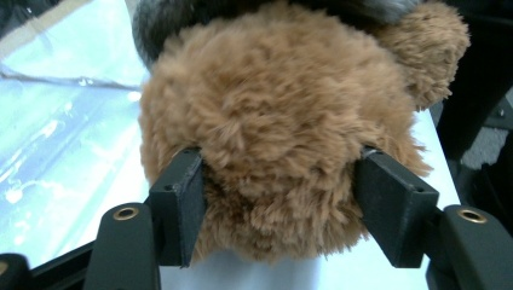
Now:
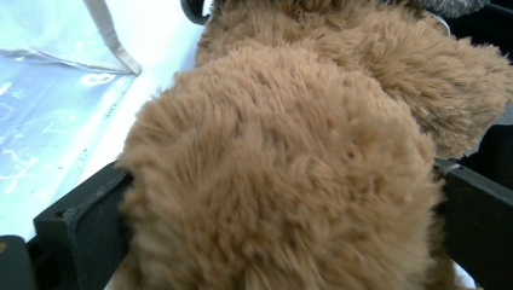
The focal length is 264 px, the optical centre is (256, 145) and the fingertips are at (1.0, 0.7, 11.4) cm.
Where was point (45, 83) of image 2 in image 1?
[98, 100]
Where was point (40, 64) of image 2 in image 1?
[95, 87]
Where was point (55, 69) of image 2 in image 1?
[105, 90]
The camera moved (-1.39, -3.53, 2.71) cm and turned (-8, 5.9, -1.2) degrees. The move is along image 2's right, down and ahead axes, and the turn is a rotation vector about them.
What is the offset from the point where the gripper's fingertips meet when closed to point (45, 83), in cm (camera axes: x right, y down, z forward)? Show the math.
Same point in image 1: (98, 100)
Lens distortion: small
With the camera's turn undone = (98, 100) rotated by (8, -5.9, 1.2) degrees = (53, 52)
Disparity in y = 52 - 83 = -31 px
Pixels from centre = 52 - 145 = -93 px
Depth = (focal length × move down - pixels from centre × move ahead) / disparity = (264 × (-3.53) - (-93) × 2.71) / (-31) = (-931.92 - (-252.03)) / (-31) = -679.89 / (-31) = 21.9 cm
Right of the camera ≈ -17.8 cm
Down from the camera ≈ -5.2 cm
From the fingertips = (right, down, depth) - fingertips = (-17.8, -5.2, 21.9) - (1.0, 0.7, 11.4) = (-18.8, -5.9, 10.5) cm
Is that point where the fingertips would close? no
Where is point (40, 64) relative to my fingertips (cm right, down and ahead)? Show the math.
Same point in image 1: (95, 87)
Lens distortion: small
With the camera's turn undone = (95, 87) rotated by (8, -5.9, 1.2) degrees = (48, 37)
Disparity in y = 37 - 64 = -27 px
Pixels from centre = 37 - 145 = -108 px
Depth = (focal length × move down - pixels from centre × move ahead) / disparity = (264 × (-3.53) - (-108) × 2.71) / (-27) = (-931.92 - (-292.68)) / (-27) = -639.24 / (-27) = 23.7 cm
Right of the camera ≈ -19.7 cm
Down from the camera ≈ -7.3 cm
From the fingertips = (right, down, depth) - fingertips = (-19.7, -7.3, 23.7) - (1.0, 0.7, 11.4) = (-20.7, -8.0, 12.3) cm
Is that point where the fingertips would close? no
